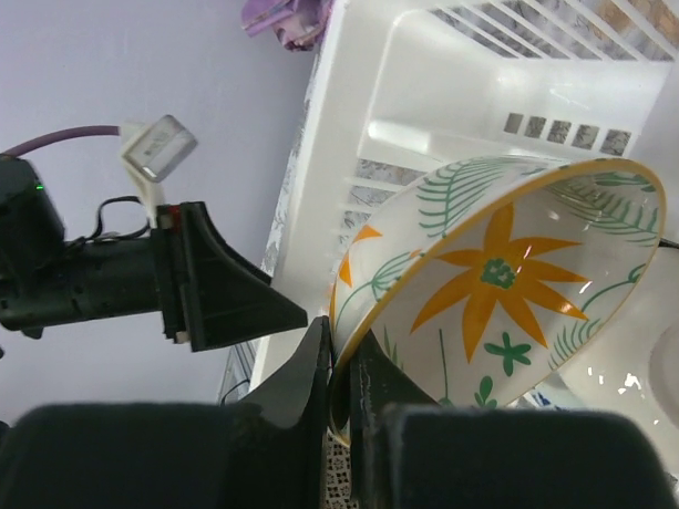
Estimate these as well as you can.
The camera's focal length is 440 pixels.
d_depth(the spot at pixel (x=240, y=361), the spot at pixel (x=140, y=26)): 252 mm
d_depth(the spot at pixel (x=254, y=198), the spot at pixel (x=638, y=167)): 664 mm
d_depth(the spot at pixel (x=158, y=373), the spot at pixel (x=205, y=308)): 597 mm
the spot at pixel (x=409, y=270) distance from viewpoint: 106 mm
